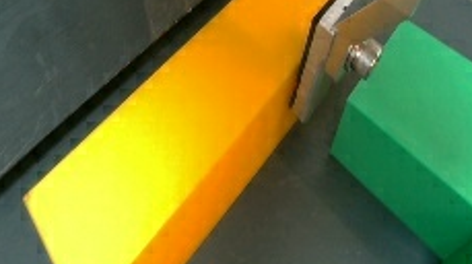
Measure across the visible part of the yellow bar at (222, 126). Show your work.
Real size: about 5.2 cm
Endpoints: (155, 74), (264, 159)
Size in the image = sqrt((264 - 155)^2 + (159 - 74)^2) = 138 px
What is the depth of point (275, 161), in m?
0.141
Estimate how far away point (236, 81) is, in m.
0.117
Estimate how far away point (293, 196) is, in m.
0.133
